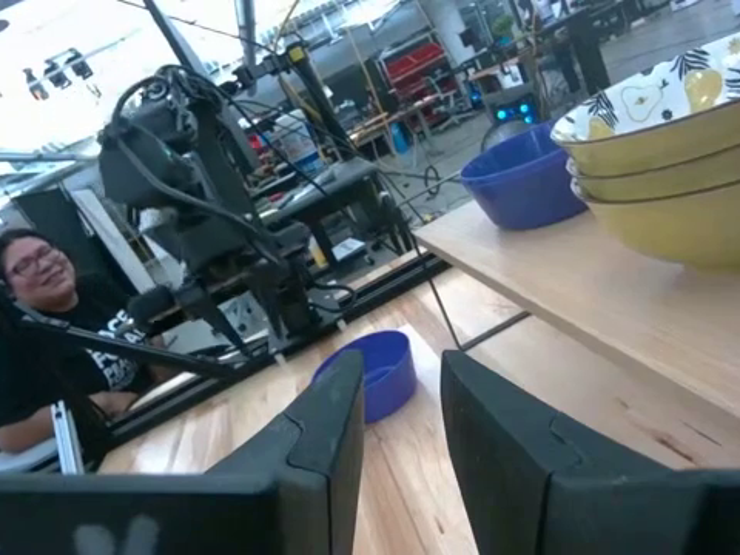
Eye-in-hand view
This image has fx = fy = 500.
Relative to the end effector, the blue mini bowl at x=517, y=178 falls on the right.
In the gripper's forward direction, the gap from the tips to the blue mini bowl at x=517, y=178 measures 25.7 cm.
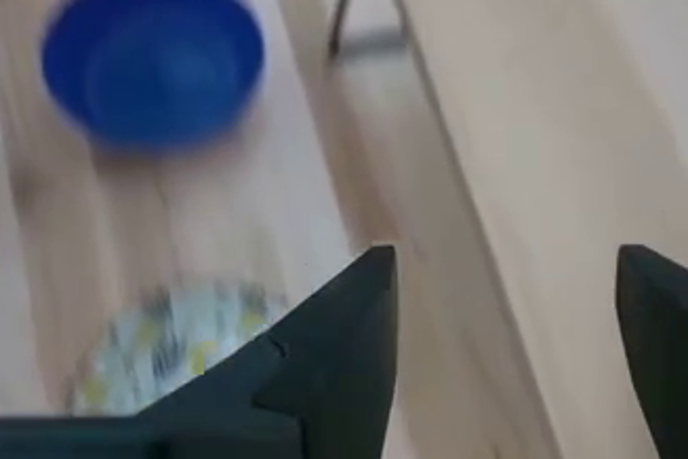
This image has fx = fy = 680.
Relative to the end effector, the top blue bowl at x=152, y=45 falls on the left.
In the gripper's forward direction, the gap from the tips to the top blue bowl measures 33.6 cm.
